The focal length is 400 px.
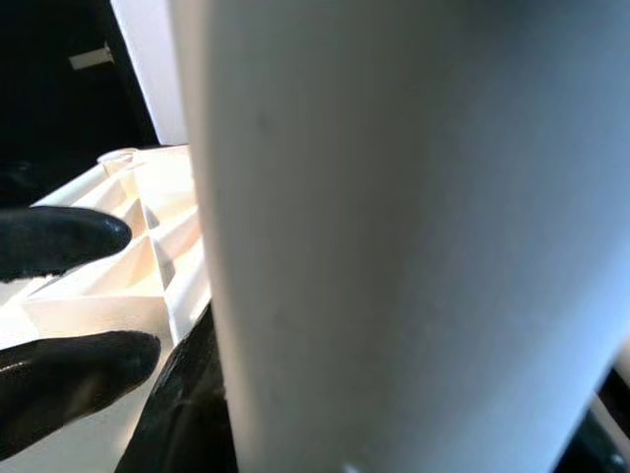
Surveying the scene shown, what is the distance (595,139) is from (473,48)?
0.02m

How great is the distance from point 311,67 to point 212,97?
0.62 inches

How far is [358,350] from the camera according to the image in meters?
0.06

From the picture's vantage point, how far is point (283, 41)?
50 millimetres

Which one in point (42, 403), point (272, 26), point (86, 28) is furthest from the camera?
point (86, 28)

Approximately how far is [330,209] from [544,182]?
27 mm

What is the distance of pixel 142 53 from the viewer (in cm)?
70.9

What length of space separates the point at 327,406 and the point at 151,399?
0.092 ft

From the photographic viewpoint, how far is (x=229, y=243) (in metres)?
0.06

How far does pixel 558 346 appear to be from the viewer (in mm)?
59

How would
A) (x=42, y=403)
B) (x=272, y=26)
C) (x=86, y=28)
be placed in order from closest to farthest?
(x=272, y=26), (x=42, y=403), (x=86, y=28)

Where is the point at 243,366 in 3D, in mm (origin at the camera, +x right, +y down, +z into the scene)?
(-12, 22, 64)

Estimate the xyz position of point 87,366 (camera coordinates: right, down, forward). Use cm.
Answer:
(-6.1, 3.6, 10.3)

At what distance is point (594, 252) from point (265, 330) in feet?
0.16

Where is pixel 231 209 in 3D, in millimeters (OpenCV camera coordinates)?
(-13, -3, 61)

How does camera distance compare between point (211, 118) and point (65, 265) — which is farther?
point (65, 265)

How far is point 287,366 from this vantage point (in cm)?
6.1

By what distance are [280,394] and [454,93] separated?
0.163ft

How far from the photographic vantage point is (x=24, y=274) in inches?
5.37

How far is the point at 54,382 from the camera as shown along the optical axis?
98 mm

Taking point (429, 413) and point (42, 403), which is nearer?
point (429, 413)

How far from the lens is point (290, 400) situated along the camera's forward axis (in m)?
0.06

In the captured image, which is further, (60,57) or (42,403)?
(60,57)
